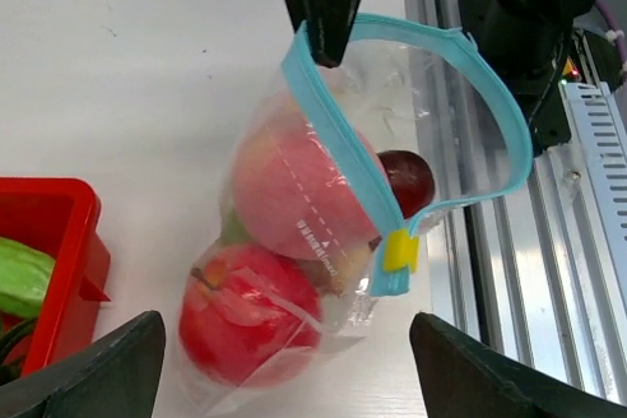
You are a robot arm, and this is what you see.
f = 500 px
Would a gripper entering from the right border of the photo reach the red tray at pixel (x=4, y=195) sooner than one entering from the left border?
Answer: no
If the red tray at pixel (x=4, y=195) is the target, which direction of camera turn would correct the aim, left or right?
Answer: left
